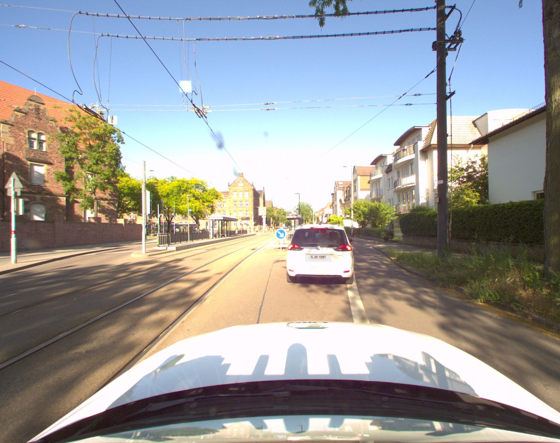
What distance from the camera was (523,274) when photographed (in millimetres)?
4432

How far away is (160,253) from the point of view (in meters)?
16.4

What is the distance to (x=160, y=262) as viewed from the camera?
12.6m

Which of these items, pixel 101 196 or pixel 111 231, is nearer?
pixel 111 231

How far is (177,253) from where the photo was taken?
1695cm

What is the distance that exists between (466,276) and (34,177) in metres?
44.5

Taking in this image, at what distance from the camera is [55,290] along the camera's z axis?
7.27 metres

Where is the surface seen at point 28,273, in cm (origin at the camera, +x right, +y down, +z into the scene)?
(-924, 192, 1031)

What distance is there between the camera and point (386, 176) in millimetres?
33103

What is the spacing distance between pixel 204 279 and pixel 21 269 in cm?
912

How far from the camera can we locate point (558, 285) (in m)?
3.88

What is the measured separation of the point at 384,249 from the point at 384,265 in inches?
213

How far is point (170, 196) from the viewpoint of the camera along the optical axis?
5574 centimetres

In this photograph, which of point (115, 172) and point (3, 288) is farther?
point (115, 172)

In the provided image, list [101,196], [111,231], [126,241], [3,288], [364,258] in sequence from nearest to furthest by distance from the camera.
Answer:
[3,288], [364,258], [111,231], [126,241], [101,196]

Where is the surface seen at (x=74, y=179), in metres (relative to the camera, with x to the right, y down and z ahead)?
(-27.47, -5.64, 37.17)

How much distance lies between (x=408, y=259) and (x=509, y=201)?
14.5ft

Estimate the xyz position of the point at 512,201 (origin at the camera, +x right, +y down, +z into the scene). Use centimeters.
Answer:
(899, -76, 888)

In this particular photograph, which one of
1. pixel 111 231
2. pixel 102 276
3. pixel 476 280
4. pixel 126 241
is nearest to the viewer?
pixel 476 280

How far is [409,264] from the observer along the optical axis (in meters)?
9.20

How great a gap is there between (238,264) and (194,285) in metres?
4.24

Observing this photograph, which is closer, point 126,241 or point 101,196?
point 126,241

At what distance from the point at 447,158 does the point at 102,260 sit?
16.4 meters
